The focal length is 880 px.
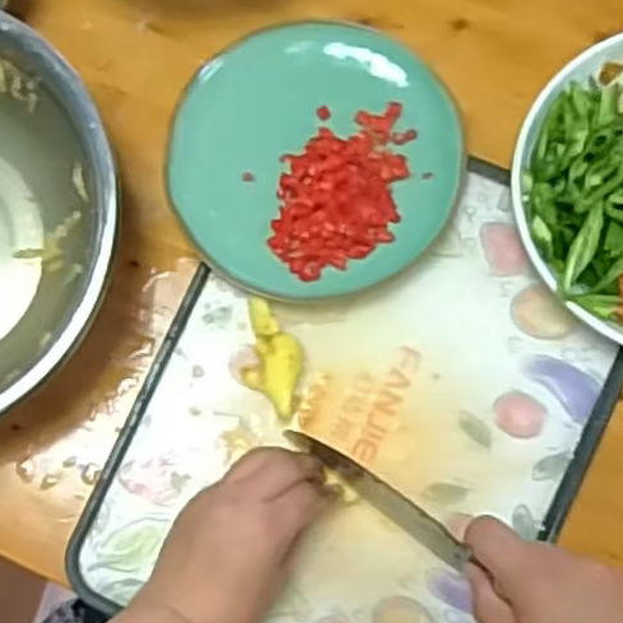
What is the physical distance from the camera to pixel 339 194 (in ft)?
1.976

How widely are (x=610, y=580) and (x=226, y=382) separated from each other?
265 millimetres

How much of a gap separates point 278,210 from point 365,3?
18.3 cm

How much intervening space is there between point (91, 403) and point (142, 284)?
9.5cm

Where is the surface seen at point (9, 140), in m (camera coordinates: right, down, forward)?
(-0.208, -0.118, 0.596)

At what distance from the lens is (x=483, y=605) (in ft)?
1.567

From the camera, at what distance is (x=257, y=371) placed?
591 mm

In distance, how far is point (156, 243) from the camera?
2.140 ft

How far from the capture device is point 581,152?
585mm

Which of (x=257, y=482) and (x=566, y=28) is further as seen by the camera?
(x=566, y=28)

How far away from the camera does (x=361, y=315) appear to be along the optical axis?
61.7 cm

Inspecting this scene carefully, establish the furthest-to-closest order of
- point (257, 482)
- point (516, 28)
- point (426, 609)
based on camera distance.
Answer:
point (516, 28) → point (426, 609) → point (257, 482)

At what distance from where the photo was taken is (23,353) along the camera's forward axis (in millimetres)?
557

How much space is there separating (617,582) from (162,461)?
0.947ft

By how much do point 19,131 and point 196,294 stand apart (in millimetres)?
165

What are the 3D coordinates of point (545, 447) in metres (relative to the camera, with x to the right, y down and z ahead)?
(0.152, 0.092, 0.614)

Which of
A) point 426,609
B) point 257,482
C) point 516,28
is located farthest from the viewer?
point 516,28

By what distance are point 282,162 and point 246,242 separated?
0.061 metres

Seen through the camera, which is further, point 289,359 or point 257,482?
point 289,359

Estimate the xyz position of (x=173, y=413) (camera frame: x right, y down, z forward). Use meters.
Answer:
(-0.094, 0.070, 0.595)

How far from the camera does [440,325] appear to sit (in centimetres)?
62.2

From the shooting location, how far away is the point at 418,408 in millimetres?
612

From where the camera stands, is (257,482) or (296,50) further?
(296,50)
